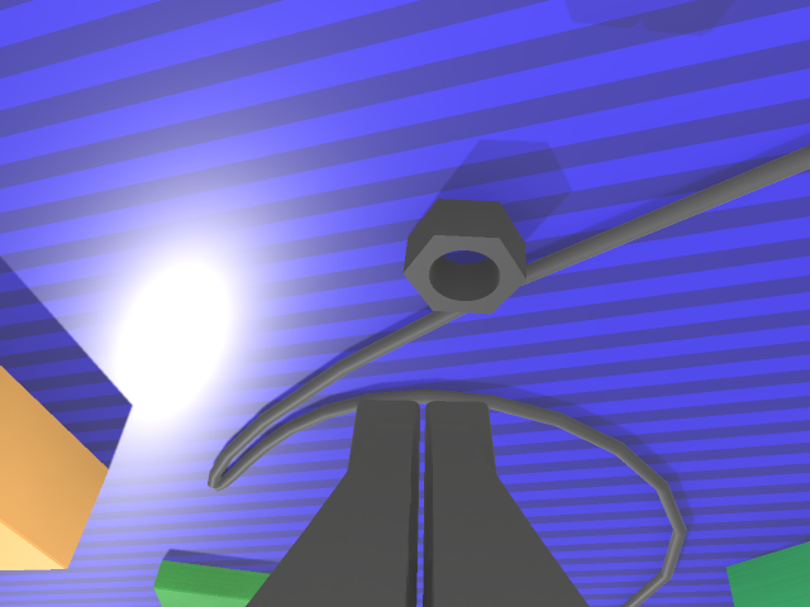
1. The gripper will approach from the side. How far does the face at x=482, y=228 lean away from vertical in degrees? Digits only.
0
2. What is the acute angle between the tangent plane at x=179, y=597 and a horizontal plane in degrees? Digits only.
1
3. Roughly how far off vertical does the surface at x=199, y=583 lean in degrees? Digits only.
0
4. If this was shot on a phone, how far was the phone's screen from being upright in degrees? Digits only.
43
